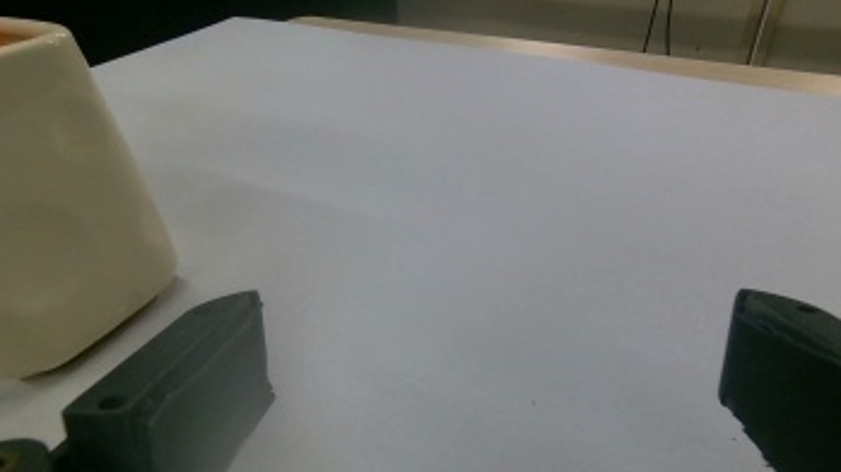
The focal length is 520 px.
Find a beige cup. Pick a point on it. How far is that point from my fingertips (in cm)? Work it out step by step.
Where the fingertips would meet: at (488, 318), depth: about 11.2 cm
Beige cup: at (56, 254), depth: about 17.7 cm
Ahead = object depth - fingertip depth = 17.7 - 11.2 = 6.5 cm
Right of the fingertips: about -14.2 cm
Down from the fingertips: about -1.7 cm
Distance = sqrt(ahead^2 + right^2 + down^2) = sqrt(6.5^2 + (-14.2)^2 + (-1.7)^2) = 15.7 cm
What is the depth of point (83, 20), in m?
0.767
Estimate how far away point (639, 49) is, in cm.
135.2
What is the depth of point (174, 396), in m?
0.058
